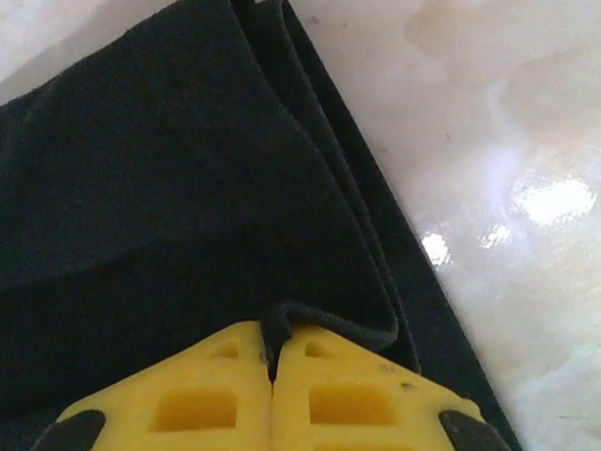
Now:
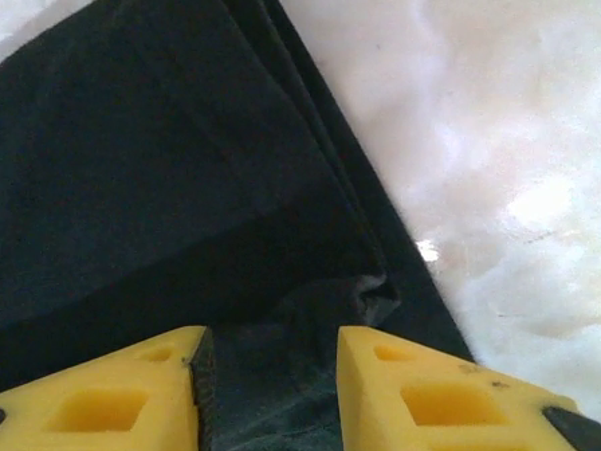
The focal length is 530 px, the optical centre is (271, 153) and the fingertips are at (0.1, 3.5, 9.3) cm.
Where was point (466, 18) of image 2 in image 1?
[549, 109]
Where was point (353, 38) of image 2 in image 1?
[417, 126]
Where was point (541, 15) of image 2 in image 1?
out of view
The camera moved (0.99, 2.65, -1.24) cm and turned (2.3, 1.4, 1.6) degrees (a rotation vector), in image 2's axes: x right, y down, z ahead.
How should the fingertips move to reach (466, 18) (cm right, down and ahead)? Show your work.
In image 1: (549, 109)
Lens distortion: small
With the camera's turn undone = (549, 109) rotated by (-2.3, -1.4, -1.6) degrees = (531, 123)
Parallax in y = 123 − 18 = 105 px
Pixels from centre = 123 − 153 = -30 px
Depth = (focal length × move down − pixels from centre × move ahead) / parallax = (530 × 2.65 − (-30) × (-1.24)) / 105 = (1404.5 − 37.2) / 105 = 1367.3 / 105 = 13.0 cm
Right of the camera = (x − centre x) × depth / focal length = (466 − 271) × 13.0 / 530 = 4.8 cm
Down from the camera = (y − centre y) × depth / focal length = (18 − 153) × 13.0 / 530 = -3.3 cm
Offset = (right, down, depth) − fingertips = (4.8, -3.3, 13.0) − (0.1, 3.5, 9.3) = (4.7, -6.8, 3.7) cm
Would the fingertips close on that exact spot? no
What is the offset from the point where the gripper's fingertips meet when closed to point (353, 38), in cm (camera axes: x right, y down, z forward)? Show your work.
In image 1: (417, 126)
Lens distortion: small
With the camera's turn undone = (417, 126) rotated by (-2.3, -1.4, -1.6) degrees = (402, 144)
Parallax in y = 144 − 38 = 106 px
Pixels from centre = 144 − 153 = -9 px
Depth = (focal length × move down − pixels from centre × move ahead) / parallax = (530 × 2.65 − (-9) × (-1.24)) / 106 = (1404.5 − 11.16) / 106 = 1393.34 / 106 = 13.1 cm
Right of the camera = (x − centre x) × depth / focal length = (353 − 271) × 13.1 / 530 = 2.0 cm
Down from the camera = (y − centre y) × depth / focal length = (38 − 153) × 13.1 / 530 = -2.8 cm
Offset = (right, down, depth) − fingertips = (2.0, -2.8, 13.1) − (0.1, 3.5, 9.3) = (1.9, -6.3, 3.8) cm
Would the fingertips close on that exact spot? no
